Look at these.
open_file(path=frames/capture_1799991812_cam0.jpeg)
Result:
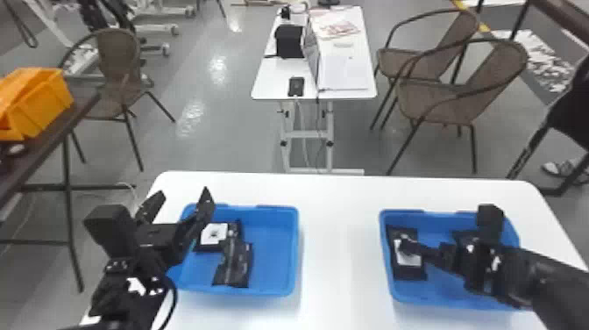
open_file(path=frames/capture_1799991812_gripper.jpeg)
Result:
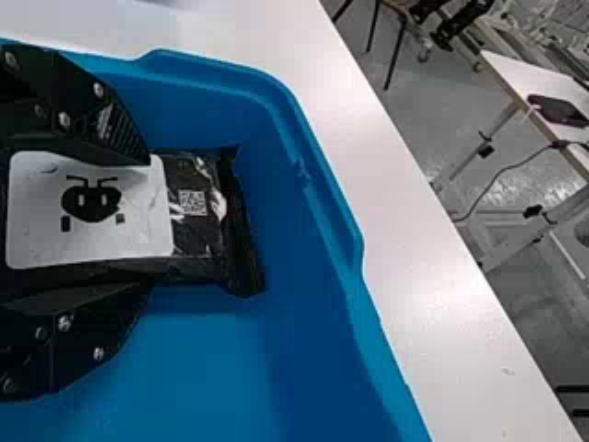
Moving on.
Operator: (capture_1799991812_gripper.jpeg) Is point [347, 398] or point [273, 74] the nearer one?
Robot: point [347, 398]
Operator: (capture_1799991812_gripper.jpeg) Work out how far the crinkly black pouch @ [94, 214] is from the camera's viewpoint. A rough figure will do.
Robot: approx. 0.17 m
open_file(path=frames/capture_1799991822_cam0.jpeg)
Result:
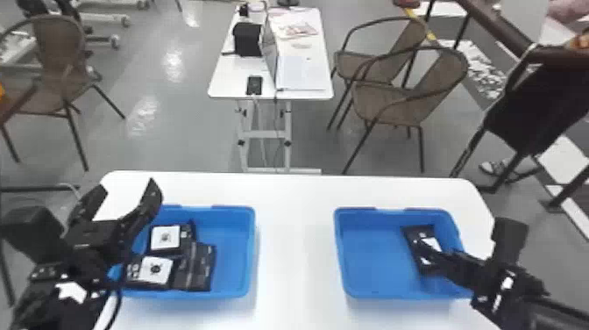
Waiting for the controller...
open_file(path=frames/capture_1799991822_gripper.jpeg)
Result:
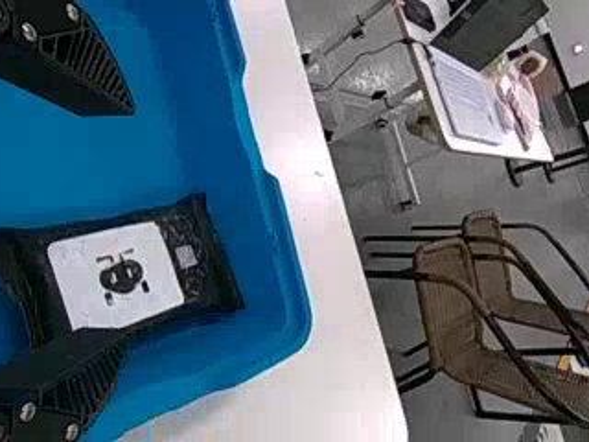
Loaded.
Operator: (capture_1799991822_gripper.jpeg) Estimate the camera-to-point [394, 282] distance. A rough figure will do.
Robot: approx. 1.93 m
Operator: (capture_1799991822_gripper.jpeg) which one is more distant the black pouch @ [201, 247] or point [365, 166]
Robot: point [365, 166]
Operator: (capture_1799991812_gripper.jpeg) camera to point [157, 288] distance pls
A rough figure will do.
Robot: approx. 0.20 m
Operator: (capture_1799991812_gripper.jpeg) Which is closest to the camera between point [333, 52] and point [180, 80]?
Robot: point [180, 80]
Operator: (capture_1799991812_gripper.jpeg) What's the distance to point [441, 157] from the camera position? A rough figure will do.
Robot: approx. 2.03 m
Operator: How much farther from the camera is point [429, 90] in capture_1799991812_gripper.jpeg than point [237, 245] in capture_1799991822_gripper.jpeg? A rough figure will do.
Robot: 2.18 m
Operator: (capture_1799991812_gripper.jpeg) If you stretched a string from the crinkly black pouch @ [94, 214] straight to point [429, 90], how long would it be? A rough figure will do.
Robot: approx. 2.60 m
